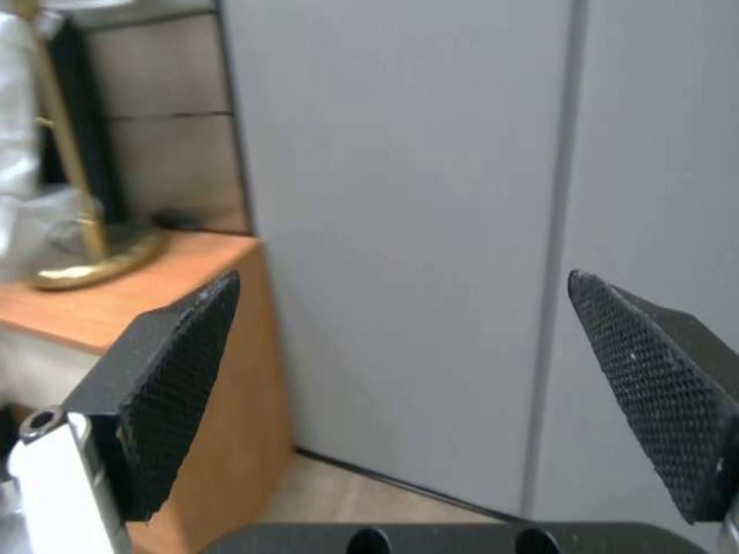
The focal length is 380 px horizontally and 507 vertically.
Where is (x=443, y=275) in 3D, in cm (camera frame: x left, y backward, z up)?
(-12.0, -62.2, 0.0)

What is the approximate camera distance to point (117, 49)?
74.1cm

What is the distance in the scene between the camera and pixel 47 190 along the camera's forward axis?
2.533ft

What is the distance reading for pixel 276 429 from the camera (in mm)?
837

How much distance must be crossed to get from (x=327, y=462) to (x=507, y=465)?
1.373 ft

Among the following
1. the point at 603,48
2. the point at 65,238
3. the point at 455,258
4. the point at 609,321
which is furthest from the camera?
the point at 65,238

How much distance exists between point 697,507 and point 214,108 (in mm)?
762

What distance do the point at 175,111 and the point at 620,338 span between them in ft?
2.680

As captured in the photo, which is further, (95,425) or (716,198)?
(716,198)

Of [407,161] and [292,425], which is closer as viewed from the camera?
[407,161]

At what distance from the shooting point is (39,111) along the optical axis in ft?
2.473

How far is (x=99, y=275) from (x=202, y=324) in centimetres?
68.9

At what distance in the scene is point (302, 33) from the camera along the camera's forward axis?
580 mm

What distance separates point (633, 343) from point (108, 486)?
11.8cm

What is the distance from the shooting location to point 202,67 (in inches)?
26.57

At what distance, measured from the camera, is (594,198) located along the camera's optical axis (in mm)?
500

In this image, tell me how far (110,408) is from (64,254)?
2.677 ft

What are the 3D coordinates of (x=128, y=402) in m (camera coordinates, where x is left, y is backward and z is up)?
(0.046, -0.071, -0.018)

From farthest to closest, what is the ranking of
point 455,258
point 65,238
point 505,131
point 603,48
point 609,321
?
point 65,238 > point 455,258 > point 505,131 > point 603,48 > point 609,321

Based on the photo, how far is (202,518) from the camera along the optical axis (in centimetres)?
66.1

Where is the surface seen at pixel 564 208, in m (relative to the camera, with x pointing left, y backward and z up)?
(-0.268, -0.518, 0.070)

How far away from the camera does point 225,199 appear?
2.475 ft

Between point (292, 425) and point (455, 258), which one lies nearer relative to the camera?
point (455, 258)
